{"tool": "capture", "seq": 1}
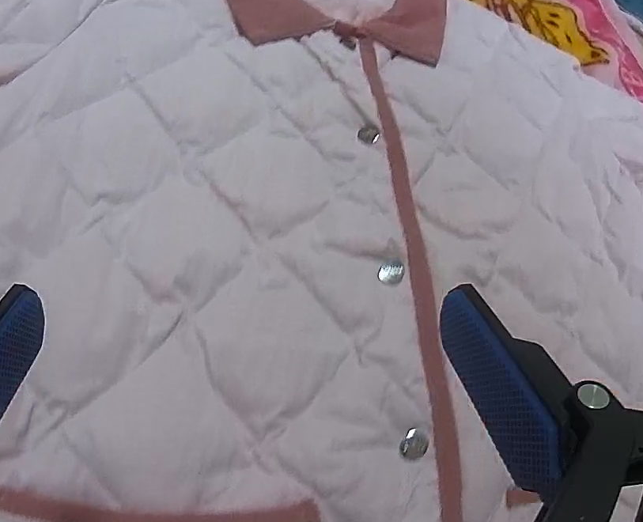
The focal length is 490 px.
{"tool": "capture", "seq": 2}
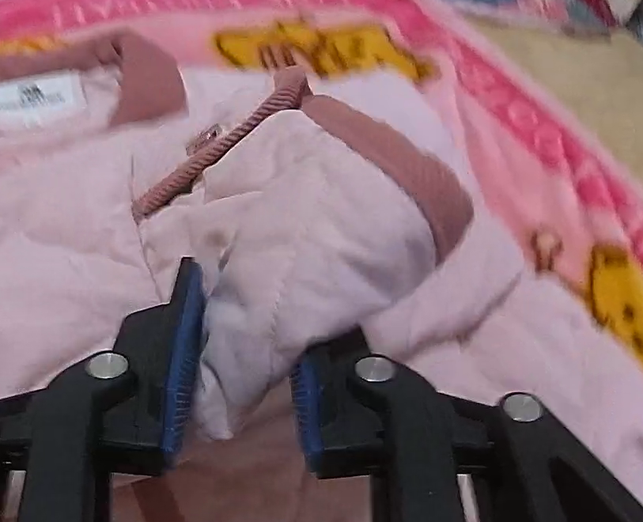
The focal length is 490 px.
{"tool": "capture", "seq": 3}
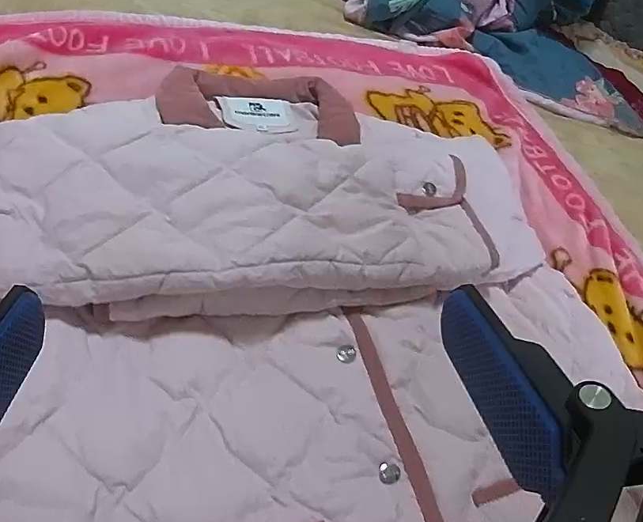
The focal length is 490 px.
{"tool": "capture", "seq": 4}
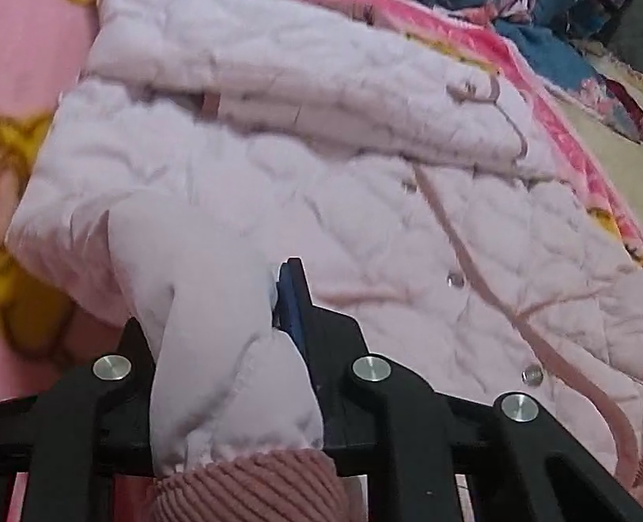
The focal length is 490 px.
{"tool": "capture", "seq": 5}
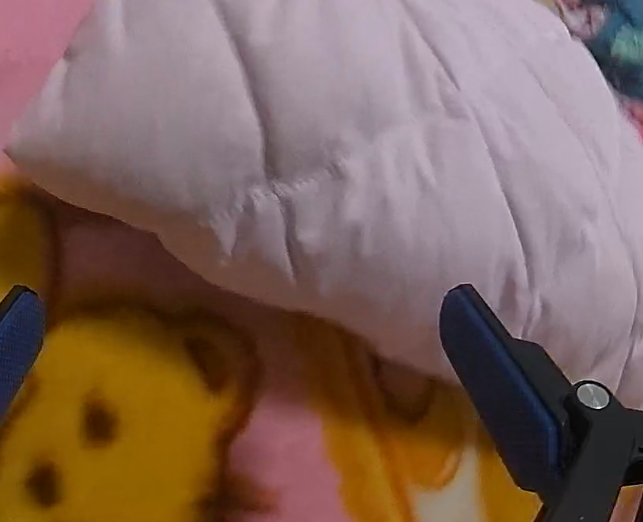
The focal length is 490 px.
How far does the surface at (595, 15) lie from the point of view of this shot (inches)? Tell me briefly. Roughly 28.0 in from the viewpoint.
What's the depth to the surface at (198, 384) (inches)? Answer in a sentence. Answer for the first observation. It's 8.6 in away.
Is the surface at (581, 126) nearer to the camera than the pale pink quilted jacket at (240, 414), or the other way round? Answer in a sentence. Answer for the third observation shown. The pale pink quilted jacket at (240, 414) is the nearer one.
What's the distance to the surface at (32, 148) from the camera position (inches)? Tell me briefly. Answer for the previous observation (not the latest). Close to 11.0 in.
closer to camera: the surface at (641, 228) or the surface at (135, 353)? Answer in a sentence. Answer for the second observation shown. The nearer one is the surface at (135, 353).
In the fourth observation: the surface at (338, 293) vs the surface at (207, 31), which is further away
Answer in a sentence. The surface at (207, 31), it's more distant.
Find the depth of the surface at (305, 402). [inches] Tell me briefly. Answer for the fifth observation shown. Roughly 7.6 in from the viewpoint.
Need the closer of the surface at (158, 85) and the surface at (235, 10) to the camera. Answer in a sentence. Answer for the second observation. The surface at (158, 85) is in front.
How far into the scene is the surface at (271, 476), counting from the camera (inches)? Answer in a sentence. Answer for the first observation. That's 8.2 in.
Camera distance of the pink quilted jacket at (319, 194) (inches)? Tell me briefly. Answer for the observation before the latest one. Approximately 13.4 in.
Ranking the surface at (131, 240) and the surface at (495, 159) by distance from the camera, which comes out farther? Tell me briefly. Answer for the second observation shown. The surface at (495, 159), I'd say.
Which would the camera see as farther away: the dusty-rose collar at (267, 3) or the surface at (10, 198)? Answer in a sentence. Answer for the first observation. The more distant is the dusty-rose collar at (267, 3).
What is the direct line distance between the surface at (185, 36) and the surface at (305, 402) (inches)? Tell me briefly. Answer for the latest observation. approx 5.7 in
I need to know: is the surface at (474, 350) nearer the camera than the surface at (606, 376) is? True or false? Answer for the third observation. True
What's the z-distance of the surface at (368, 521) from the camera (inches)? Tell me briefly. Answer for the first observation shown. 8.2 in, roughly.
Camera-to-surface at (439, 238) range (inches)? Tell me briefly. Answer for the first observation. Close to 11.7 in.
